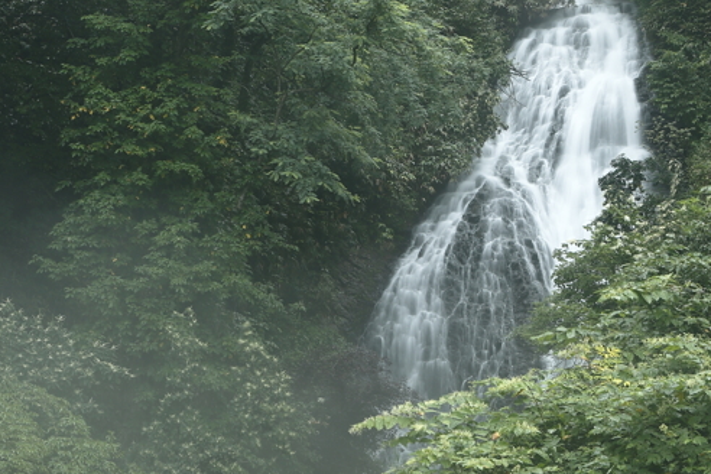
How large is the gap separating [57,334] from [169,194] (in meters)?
3.06

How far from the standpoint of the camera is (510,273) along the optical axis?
1963 centimetres

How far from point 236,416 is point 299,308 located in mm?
3580

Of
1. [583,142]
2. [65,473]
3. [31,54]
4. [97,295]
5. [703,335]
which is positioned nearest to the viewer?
[703,335]

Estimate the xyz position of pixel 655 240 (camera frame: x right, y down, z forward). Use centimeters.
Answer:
(335, 5, 1202)

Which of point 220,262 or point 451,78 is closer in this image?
point 220,262

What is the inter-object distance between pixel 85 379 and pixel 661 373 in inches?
347

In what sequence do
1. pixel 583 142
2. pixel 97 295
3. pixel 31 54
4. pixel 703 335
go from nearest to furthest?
pixel 703 335, pixel 97 295, pixel 31 54, pixel 583 142

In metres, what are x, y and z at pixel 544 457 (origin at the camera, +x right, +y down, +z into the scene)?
(1.45, 1.71, 8.10)

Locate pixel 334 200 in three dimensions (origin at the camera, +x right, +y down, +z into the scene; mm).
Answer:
(-437, -723, 20382)

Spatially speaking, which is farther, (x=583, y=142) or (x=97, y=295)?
(x=583, y=142)

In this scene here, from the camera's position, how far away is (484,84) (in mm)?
22746

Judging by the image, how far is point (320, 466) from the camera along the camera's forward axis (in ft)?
57.1

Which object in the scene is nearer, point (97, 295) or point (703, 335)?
point (703, 335)

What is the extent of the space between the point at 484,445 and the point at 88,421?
8.27 metres

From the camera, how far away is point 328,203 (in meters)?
20.4

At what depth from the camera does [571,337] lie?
943cm

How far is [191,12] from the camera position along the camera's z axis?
16911 mm

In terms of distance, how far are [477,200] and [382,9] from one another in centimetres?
560

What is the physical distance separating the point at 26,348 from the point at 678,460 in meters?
9.41

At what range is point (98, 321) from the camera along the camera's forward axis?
1558cm

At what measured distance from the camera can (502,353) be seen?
18767 millimetres

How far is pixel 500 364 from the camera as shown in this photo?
1864 centimetres
